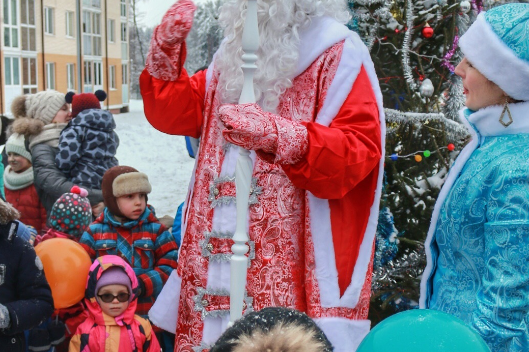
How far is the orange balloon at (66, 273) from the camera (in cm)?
341.6
